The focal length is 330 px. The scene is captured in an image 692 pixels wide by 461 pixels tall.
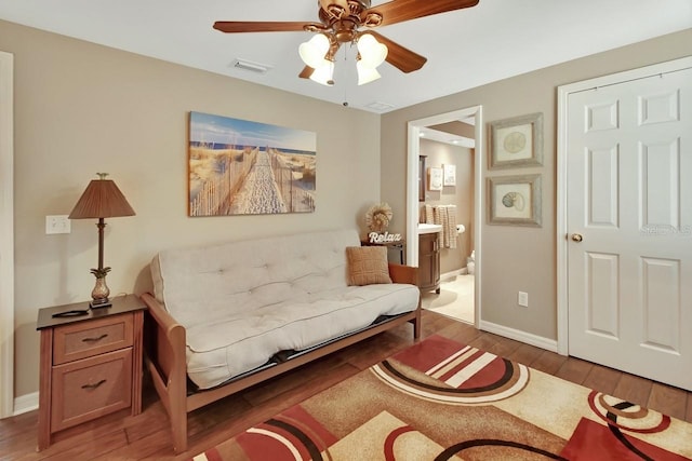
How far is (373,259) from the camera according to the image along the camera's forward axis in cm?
309

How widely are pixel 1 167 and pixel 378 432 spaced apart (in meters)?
2.57

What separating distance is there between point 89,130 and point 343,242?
213cm

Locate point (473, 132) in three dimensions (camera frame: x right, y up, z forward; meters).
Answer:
(1.90, 1.47, 4.89)

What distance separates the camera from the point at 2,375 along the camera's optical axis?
191 centimetres

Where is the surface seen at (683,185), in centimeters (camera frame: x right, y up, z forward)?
(218, 29, 211)

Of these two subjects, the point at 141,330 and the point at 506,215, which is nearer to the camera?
the point at 141,330

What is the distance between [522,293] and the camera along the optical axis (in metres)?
2.87

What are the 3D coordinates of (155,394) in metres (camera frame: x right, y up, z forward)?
(-1.25, -1.08, 2.14)

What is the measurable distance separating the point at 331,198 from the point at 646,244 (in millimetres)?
2591

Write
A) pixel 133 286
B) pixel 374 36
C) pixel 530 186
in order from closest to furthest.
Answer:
pixel 374 36
pixel 133 286
pixel 530 186

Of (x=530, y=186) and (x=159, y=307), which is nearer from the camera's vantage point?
(x=159, y=307)

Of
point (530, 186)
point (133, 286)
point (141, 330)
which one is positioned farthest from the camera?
point (530, 186)

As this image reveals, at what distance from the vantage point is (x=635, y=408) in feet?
6.25

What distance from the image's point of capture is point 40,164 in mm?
1987

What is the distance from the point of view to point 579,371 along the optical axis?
7.85ft

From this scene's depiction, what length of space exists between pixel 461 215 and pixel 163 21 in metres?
4.94

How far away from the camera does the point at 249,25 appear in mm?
1464

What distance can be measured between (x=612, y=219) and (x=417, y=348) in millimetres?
1745

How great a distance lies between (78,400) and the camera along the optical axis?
5.76ft

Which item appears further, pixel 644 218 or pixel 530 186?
pixel 530 186

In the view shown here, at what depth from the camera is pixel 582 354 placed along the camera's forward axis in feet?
8.43

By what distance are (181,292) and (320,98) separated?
2251mm
